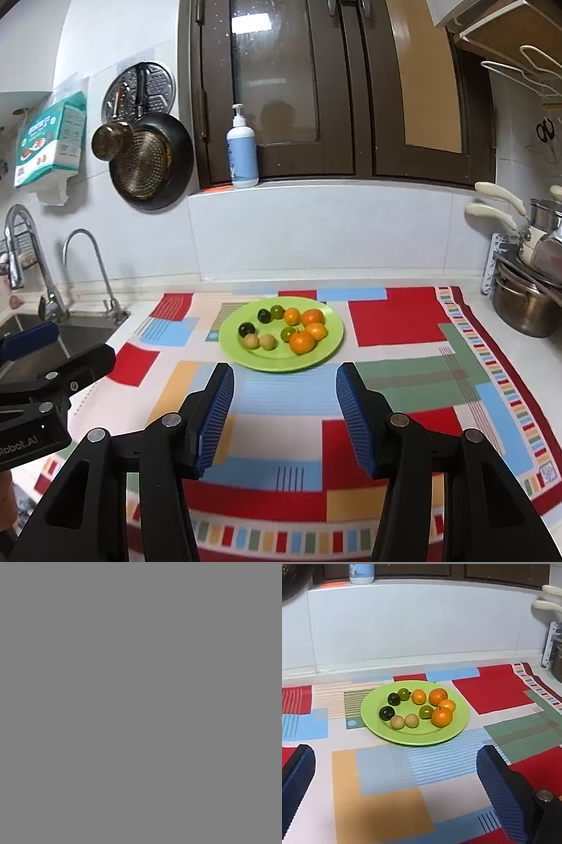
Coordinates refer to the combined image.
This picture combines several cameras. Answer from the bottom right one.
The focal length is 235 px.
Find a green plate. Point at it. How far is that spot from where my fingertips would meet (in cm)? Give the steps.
Where the fingertips would meet: at (395, 745), depth ≈ 13.1 cm
Green plate: at (421, 736), depth ≈ 40.5 cm
Forward = object depth - fingertip depth = 40.5 - 13.1 = 27.4 cm
Right of the fingertips ≈ 4.5 cm
Down from the fingertips ≈ 5.7 cm
Distance = √(forward² + right² + down²) = √(27.4² + 4.5² + 5.7²) = 28.3 cm
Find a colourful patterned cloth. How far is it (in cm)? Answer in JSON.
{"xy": [390, 792], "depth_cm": 31.7}
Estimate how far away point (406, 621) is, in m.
0.552
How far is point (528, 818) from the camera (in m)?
0.062
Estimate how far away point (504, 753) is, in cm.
37.6
